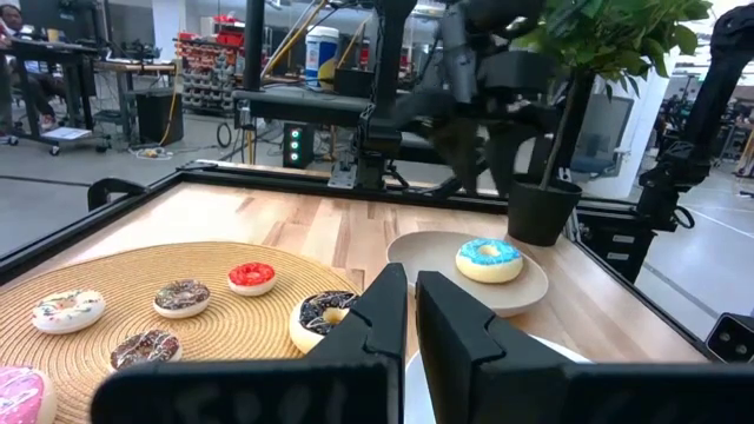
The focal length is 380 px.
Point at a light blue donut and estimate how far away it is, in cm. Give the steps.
Position in the image: (509, 253)
Opposite edges: (460, 252), (518, 252)
Size in the image = 518 - 460 = 58 px
Actual size ≈ 7.7 cm
Depth = focal length × actual size / size in the image = 380 × 7.7 / 58 = 50.4 cm
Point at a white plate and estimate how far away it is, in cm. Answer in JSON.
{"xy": [425, 251], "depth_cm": 58.1}
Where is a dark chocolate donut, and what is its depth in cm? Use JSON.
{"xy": [331, 299], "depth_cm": 36.9}
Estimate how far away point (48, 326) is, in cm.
32.6
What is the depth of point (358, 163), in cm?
85.4
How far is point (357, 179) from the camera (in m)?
0.878
